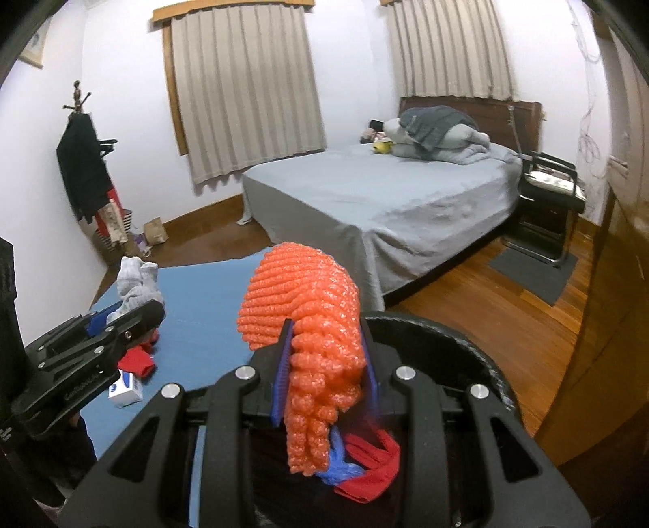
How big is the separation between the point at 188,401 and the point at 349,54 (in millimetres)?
3533

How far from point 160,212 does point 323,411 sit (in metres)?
2.79

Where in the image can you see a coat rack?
(77, 101)

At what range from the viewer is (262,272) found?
161 mm

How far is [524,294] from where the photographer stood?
953mm

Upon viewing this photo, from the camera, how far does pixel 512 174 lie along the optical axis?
1272mm

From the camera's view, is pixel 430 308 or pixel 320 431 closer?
pixel 320 431

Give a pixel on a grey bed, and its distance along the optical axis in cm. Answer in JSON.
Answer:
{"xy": [390, 203], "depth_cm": 87.5}

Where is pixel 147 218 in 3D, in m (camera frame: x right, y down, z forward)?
(-1.906, -0.513, 2.100)

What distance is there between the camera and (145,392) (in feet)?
0.91

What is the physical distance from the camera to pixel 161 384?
0.961ft

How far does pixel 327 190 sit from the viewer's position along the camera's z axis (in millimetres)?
1102

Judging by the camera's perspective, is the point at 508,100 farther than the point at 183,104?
No

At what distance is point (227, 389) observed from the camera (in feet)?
0.23

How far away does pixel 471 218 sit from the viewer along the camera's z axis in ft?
3.62

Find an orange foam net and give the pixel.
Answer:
(312, 321)

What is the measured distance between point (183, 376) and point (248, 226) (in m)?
1.97

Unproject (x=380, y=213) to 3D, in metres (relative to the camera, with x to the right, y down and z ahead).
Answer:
(0.186, -0.185, 0.833)

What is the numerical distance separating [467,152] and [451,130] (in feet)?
0.62

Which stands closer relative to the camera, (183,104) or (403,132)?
(403,132)
